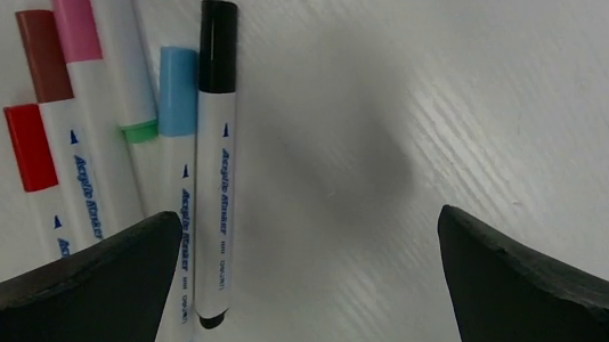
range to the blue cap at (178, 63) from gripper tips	2.8 in
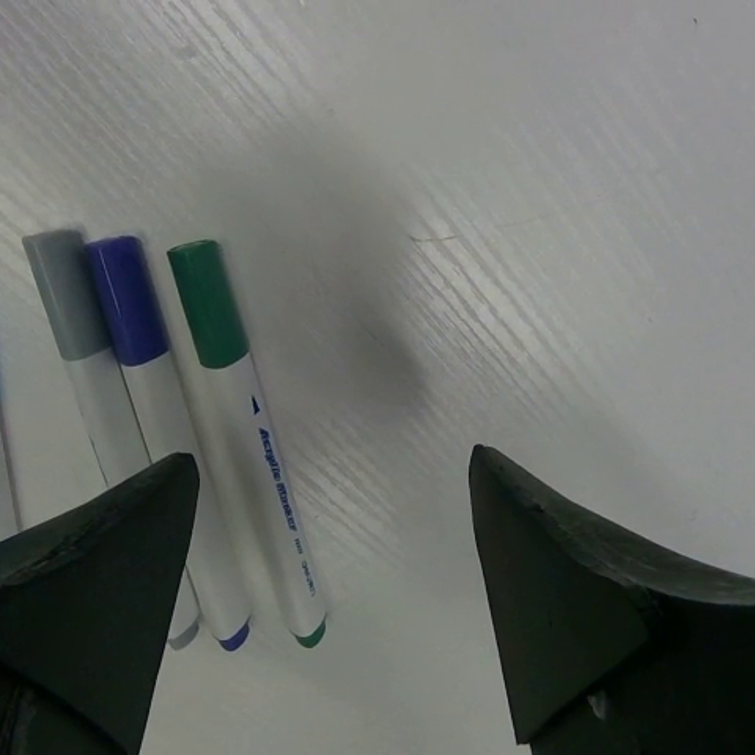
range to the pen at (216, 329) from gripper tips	1.7 in
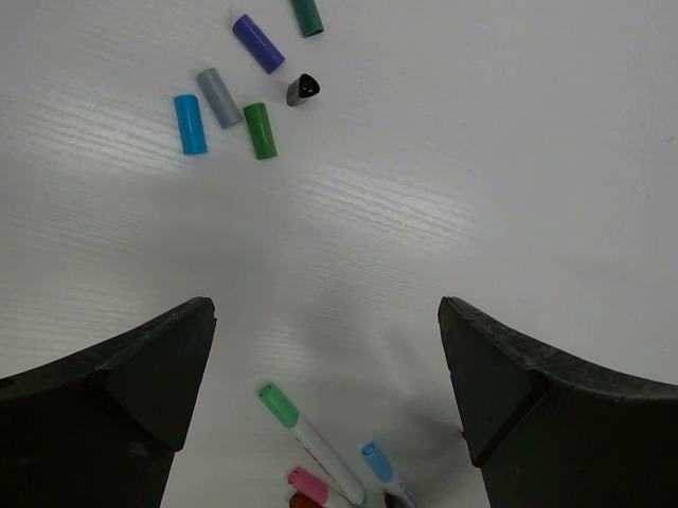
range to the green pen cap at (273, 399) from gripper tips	5.6 in
